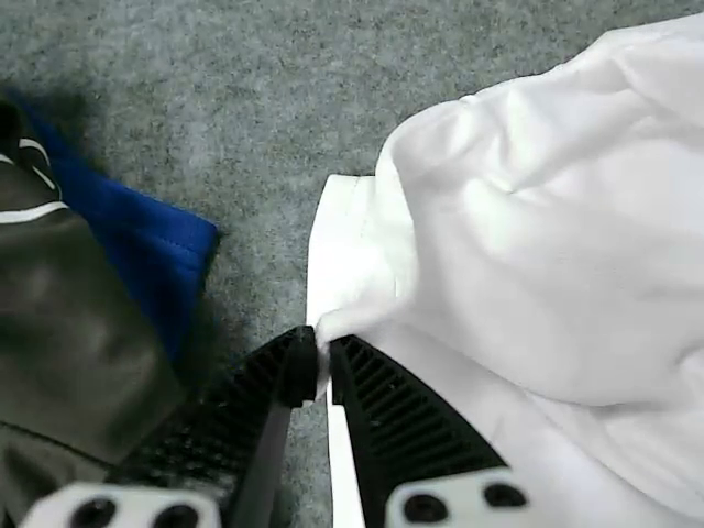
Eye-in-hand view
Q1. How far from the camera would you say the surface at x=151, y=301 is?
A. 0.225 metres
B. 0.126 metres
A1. A. 0.225 metres

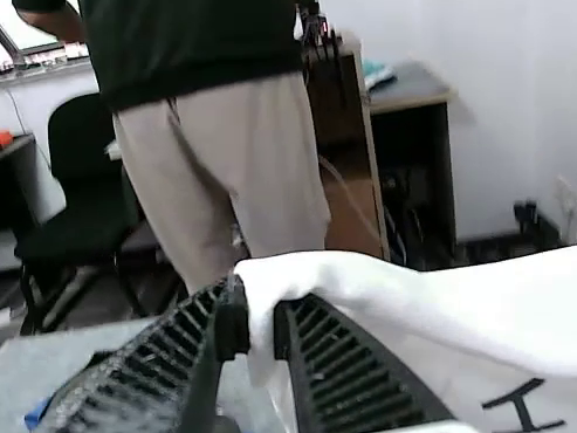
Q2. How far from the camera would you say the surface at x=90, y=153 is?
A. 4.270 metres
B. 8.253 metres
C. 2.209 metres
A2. C. 2.209 metres

